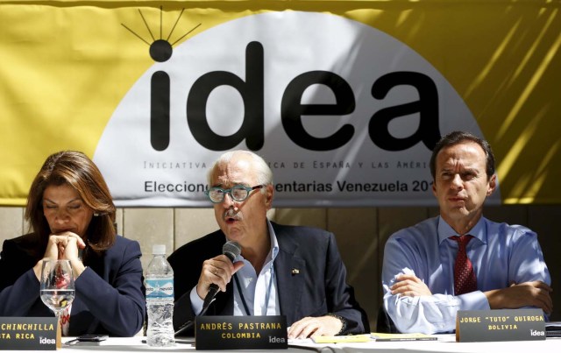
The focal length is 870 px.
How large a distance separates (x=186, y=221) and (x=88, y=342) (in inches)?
73.3

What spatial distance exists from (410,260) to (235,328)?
1217 millimetres

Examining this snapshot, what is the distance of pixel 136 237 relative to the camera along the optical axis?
4461 millimetres

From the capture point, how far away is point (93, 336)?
2.71m

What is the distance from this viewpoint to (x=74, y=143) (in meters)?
3.99

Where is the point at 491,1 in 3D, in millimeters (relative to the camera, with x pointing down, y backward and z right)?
(-821, -4055, 988)

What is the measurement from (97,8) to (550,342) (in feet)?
8.30

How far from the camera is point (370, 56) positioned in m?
4.05

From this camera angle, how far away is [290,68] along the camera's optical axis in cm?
405

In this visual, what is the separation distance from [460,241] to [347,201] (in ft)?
2.39

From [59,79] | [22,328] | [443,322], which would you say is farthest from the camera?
[59,79]

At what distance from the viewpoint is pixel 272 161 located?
404 centimetres

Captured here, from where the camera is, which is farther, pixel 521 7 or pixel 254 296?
pixel 521 7

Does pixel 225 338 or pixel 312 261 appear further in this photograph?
pixel 312 261

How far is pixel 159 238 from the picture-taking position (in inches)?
175

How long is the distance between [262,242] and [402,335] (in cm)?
79

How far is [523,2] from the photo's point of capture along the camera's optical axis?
160 inches

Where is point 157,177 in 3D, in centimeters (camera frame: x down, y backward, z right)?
(0, -402, -57)

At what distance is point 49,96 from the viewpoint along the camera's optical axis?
4.00m

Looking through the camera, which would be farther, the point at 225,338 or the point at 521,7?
the point at 521,7

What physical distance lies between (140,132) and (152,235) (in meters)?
0.67

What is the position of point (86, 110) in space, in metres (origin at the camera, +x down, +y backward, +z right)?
(-0.30, -3.99, -0.90)

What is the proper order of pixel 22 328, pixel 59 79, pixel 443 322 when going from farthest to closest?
1. pixel 59 79
2. pixel 443 322
3. pixel 22 328
